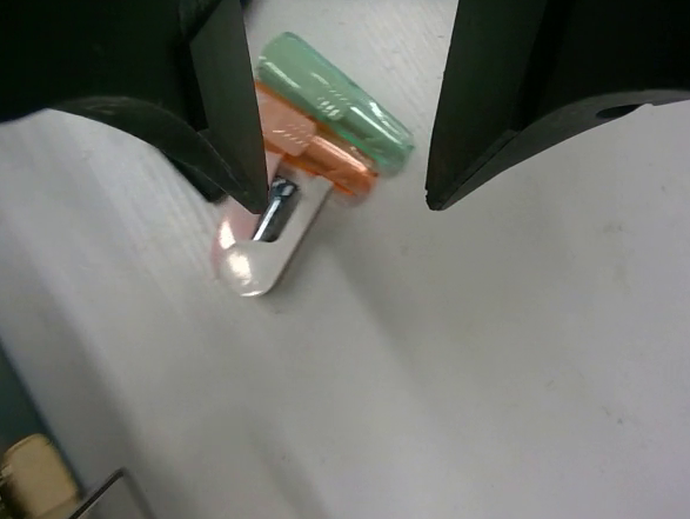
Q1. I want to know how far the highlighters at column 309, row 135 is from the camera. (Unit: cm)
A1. 21.8 cm

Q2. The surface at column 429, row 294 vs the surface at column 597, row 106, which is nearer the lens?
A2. The surface at column 597, row 106

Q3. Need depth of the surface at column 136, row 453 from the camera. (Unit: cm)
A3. 22.1 cm

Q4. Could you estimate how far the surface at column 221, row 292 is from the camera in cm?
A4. 22.6 cm

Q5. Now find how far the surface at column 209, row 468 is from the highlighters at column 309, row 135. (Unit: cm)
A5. 16.8 cm

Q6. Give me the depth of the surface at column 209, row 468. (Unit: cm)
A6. 22.3 cm

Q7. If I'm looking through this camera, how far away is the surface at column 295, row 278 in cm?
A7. 22.8 cm

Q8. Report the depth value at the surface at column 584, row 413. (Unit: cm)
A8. 23.3 cm

